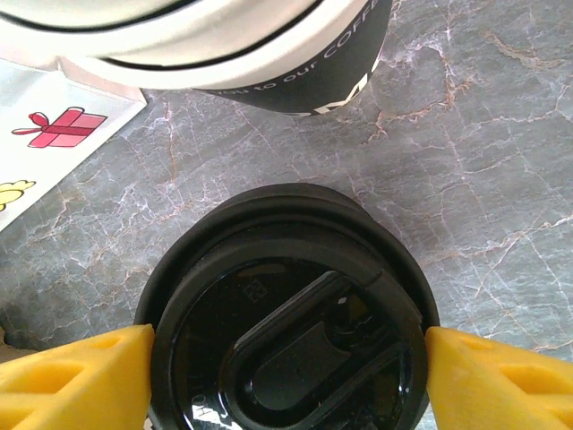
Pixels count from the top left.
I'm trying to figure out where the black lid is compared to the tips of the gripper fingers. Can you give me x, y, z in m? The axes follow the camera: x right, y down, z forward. -0.001, -0.012, -0.008
